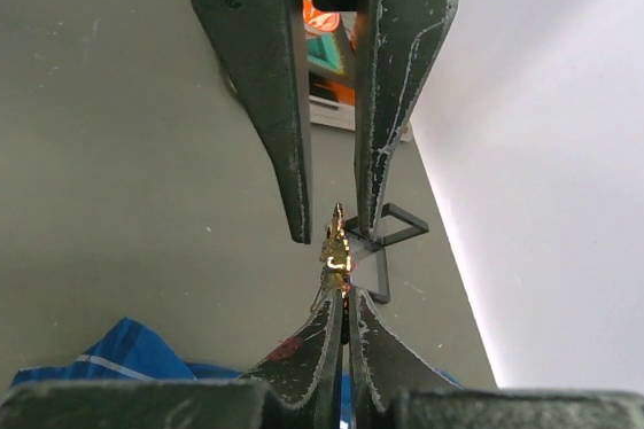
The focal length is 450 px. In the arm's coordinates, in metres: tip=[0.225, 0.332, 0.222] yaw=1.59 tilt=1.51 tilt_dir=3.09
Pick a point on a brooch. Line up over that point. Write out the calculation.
Brooch: pixel (336, 252)
Going straight down, the gripper lands at: (89, 404)
Gap right in the picture ≈ -0.013 m, after correcting for the viewing angle (in raw pixels, the point is right of the landing spot)
Gap up in the picture ≈ 0.009 m
Picture right, in the arm's axes = (cos(yaw), sin(yaw)) = (cos(1.59), sin(1.59)) = (-0.019, 1.000)
Picture up, in the arm's axes = (-sin(yaw), cos(yaw)) = (-1.000, -0.019)
Move = gap right × picture right + gap up × picture up = -0.013 × (-0.019, 1.000) + 0.009 × (-1.000, -0.019) = (-0.009, -0.013) m
New position = tip + move = (0.225, 0.332) + (-0.009, -0.013) = (0.216, 0.319) m
Distance to move = √((-0.009)² + (-0.013)²) = 0.016 m
Lined up before moving (within 0.02 m)? 0.016 < 0.02, so yes
